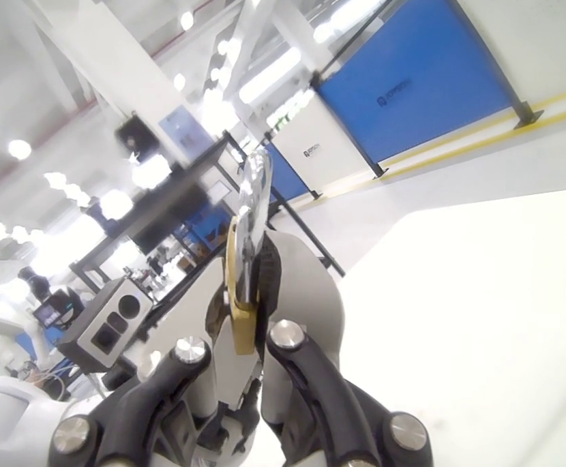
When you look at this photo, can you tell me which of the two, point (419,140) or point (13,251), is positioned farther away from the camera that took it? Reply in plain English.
The farther one is point (13,251).
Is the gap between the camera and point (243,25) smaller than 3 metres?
No
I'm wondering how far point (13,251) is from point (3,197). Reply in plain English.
Around 1.1 metres.
